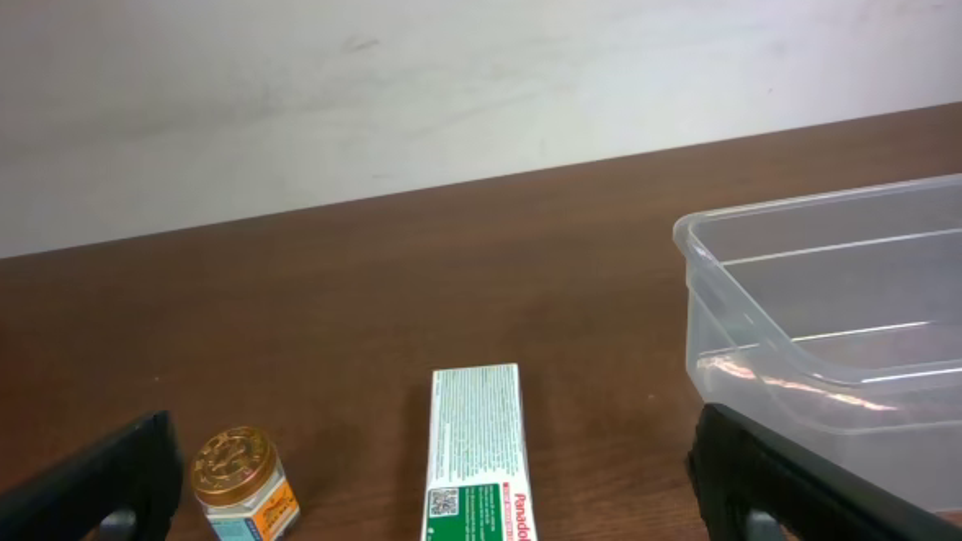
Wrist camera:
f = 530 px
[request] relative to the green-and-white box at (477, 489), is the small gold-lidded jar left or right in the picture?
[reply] left
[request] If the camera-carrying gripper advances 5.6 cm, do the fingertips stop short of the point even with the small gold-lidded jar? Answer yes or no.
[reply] yes
